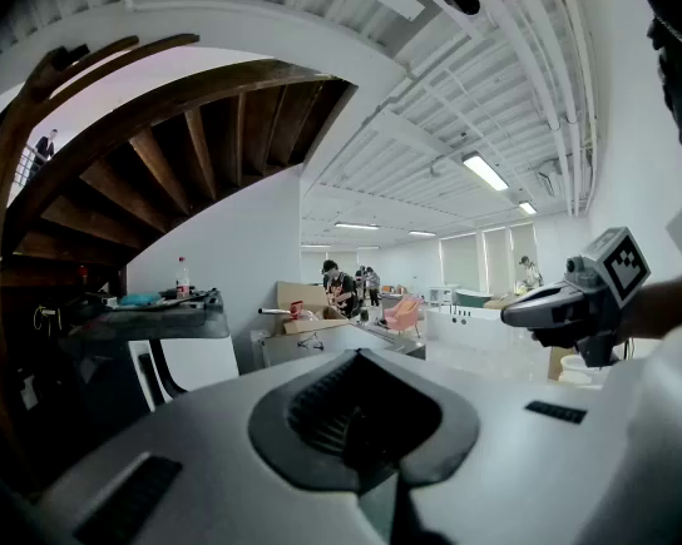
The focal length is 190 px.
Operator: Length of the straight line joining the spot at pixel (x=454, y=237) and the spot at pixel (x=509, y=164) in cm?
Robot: 486 cm
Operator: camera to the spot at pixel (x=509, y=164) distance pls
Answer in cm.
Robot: 166 cm
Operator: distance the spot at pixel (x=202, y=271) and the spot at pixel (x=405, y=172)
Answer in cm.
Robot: 289 cm
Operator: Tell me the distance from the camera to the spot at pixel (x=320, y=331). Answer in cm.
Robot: 117 cm
